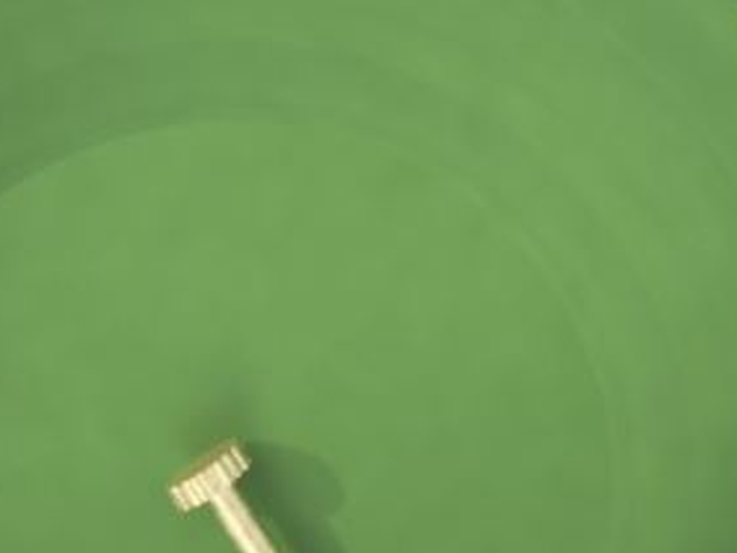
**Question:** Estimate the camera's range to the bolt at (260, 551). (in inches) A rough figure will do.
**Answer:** I'd estimate 5 inches.

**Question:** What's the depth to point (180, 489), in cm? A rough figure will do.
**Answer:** The camera is 13 centimetres from point (180, 489).

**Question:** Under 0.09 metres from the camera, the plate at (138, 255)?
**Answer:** no

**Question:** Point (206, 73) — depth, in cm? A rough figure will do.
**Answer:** It's roughly 13 centimetres from the lens.

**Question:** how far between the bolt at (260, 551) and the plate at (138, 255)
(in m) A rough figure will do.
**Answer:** Just about 0.04 metres.

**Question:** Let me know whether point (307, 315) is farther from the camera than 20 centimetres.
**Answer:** no

